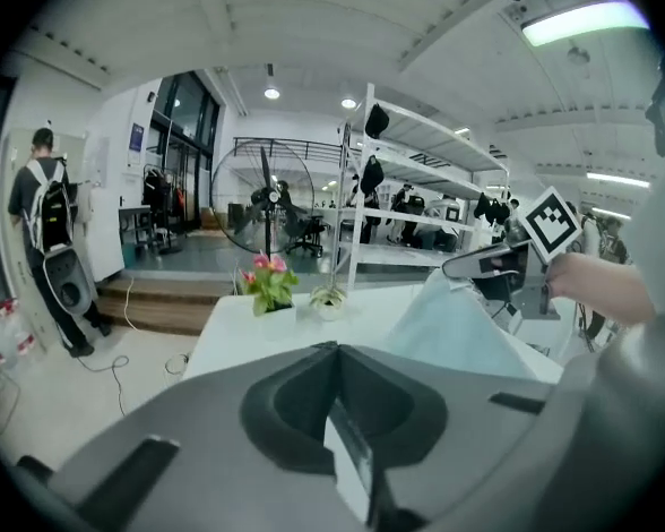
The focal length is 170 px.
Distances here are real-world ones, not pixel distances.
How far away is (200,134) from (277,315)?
20.497 ft

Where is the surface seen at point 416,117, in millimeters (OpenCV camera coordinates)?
(662, -1180, 1004)

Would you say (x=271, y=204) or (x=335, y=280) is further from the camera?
(x=335, y=280)

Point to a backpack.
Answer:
(43,238)

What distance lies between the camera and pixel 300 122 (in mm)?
5350

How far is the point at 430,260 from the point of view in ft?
4.77

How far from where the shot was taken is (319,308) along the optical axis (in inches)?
14.29

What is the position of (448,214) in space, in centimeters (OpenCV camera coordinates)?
(120.2, -53.4, 152.6)

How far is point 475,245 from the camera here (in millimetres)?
2048

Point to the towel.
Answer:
[450,328]

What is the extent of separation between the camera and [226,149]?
480.2 centimetres

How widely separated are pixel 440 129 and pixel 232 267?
2536 mm

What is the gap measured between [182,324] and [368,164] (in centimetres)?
188.5

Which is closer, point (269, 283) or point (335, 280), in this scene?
point (269, 283)

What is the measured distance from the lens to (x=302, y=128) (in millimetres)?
5451

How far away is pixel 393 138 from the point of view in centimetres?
151.3

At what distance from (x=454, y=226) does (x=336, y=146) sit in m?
6.37

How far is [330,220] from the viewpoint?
224.8 cm

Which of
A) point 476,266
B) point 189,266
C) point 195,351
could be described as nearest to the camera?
point 476,266
